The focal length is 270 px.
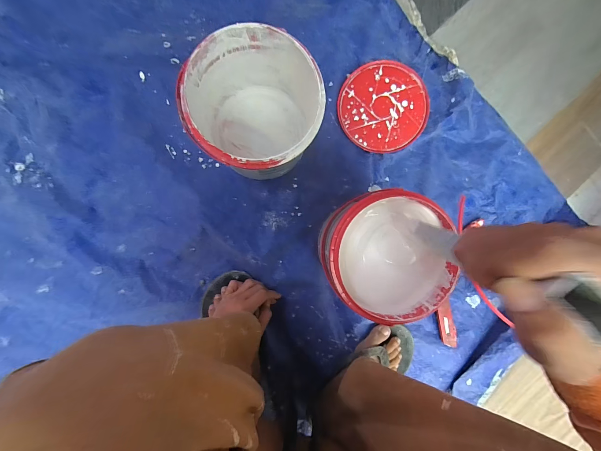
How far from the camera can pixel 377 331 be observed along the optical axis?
0.538 m

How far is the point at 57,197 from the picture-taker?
0.498m

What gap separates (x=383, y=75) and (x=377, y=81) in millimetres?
17

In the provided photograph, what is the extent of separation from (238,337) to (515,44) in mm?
789

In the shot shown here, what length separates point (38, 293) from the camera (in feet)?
1.630

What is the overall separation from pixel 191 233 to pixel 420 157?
485 millimetres

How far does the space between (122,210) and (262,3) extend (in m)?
0.493

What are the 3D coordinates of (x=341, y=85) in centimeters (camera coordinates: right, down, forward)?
(8.3, -28.1, 53.9)

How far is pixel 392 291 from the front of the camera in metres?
0.421

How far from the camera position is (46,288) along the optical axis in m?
0.500

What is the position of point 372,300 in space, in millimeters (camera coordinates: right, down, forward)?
(113, 116, 420)

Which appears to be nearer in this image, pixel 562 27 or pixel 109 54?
pixel 109 54

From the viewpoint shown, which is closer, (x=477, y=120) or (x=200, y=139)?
(x=200, y=139)

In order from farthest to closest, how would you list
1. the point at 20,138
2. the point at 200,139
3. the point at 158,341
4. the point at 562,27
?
the point at 562,27 → the point at 20,138 → the point at 200,139 → the point at 158,341

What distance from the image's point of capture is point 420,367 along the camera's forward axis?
1.853 ft

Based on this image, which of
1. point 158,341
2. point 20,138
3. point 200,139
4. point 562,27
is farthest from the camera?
point 562,27

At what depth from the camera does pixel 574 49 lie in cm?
58.6

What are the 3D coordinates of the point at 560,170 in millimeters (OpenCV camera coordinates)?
(573, -121, 593)

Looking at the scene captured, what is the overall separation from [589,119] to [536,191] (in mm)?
221

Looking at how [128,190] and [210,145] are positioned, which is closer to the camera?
[210,145]

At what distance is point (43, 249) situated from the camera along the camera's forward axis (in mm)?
507

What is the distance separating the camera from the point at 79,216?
49.9 centimetres

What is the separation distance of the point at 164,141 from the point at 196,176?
0.092 meters
